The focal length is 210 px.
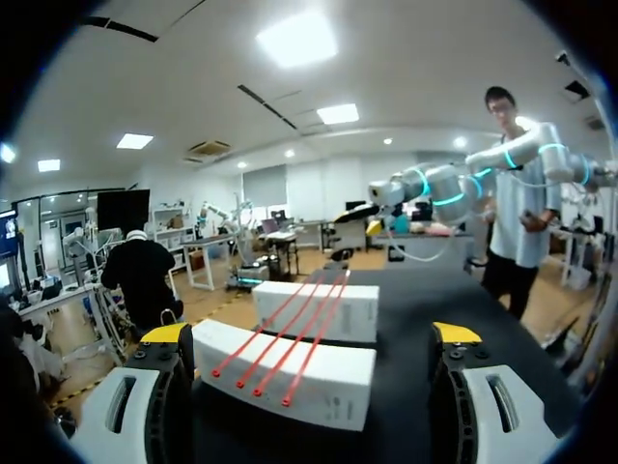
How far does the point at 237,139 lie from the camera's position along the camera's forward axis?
3494 mm

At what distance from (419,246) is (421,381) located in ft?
5.39

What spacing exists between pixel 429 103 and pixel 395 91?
0.72 meters

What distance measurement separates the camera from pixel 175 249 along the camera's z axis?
3670 mm

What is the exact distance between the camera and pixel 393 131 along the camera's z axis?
11.400ft

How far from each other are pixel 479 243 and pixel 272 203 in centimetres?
539.1

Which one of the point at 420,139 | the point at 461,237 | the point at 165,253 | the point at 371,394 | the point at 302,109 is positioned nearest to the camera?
the point at 371,394

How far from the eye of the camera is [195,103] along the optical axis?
6.240ft

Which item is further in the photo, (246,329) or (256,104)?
(256,104)

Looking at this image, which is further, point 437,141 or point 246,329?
point 437,141

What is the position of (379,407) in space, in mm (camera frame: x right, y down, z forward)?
(95, 244, 211)

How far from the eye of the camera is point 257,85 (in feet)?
6.15

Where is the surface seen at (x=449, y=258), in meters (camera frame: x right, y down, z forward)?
(1.249, 0.179, 1.582)

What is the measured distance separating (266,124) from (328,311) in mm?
3501

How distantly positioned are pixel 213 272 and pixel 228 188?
3.13m

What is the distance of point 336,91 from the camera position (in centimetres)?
220.2

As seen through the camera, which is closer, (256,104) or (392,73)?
(392,73)

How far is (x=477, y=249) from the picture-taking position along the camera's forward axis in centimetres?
203.2

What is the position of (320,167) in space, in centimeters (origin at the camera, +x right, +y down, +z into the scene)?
(17.7, -195.6, 538.2)

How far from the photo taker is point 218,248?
5.10 m

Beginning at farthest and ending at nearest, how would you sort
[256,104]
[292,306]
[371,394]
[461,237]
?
1. [256,104]
2. [461,237]
3. [292,306]
4. [371,394]

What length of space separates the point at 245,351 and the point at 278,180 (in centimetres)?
603.8

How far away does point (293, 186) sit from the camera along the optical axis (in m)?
5.75
